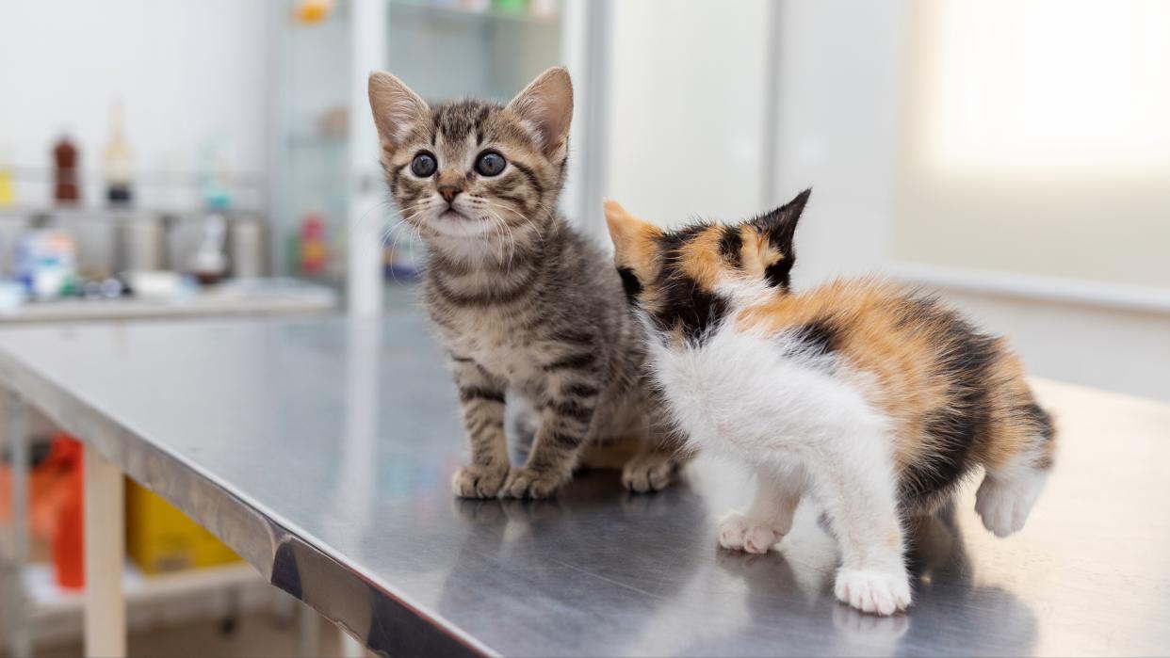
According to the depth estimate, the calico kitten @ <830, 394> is 56.4 cm from the camera.
